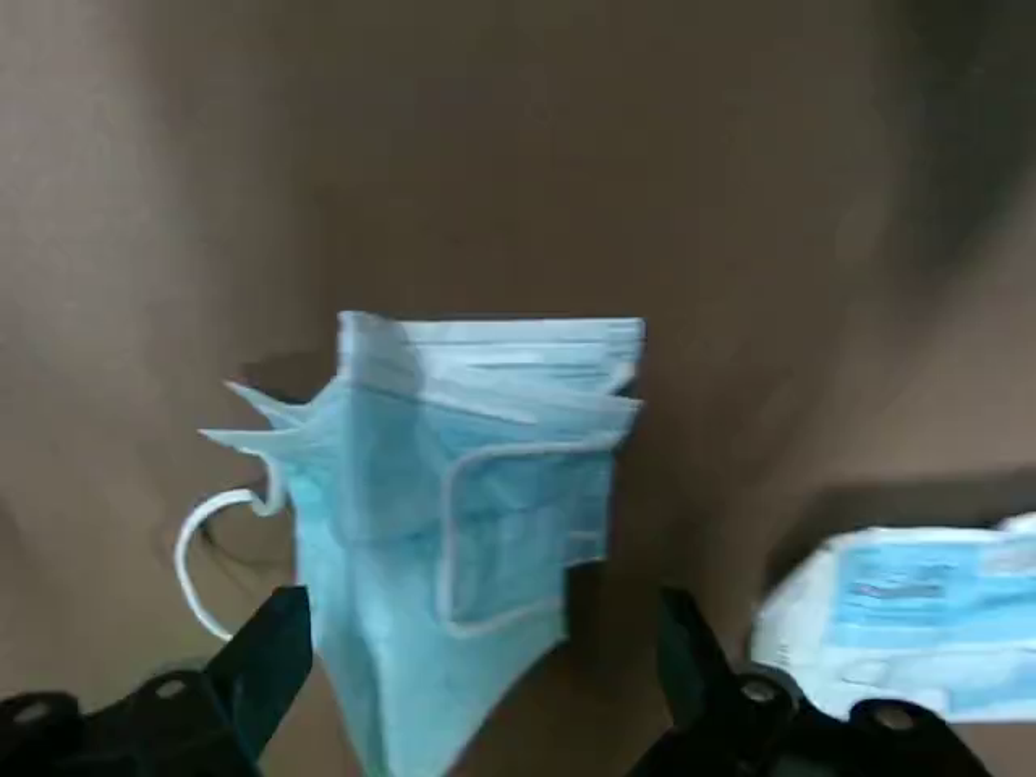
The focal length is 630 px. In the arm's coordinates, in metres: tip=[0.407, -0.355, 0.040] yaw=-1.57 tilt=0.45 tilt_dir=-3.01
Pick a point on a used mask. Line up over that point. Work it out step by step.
Used mask: at (462, 486)
Spot straight below the gripper: (486, 516)
Offset right in the picture ≈ -0.007 m
Offset up in the picture ≈ 0.010 m
Picture right, in the arm's axes = (cos(yaw), sin(yaw)) = (cos(-1.57), sin(-1.57)) = (0.001, -1.000)
Picture up, in the arm's axes = (-sin(yaw), cos(yaw)) = (1.000, 0.001)
Move = offset right · picture right + offset up · picture up = -0.007 · (0.001, -1.000) + 0.010 · (1.000, 0.001) = (0.010, 0.007) m
Target = tip + move = (0.407, -0.355) + (0.010, 0.007) = (0.417, -0.348) m
Distance to move = √(0.010² + 0.007²) = 0.012 m
Lined up to begin with (within 0.02 m)? 0.012 < 0.02, so yes
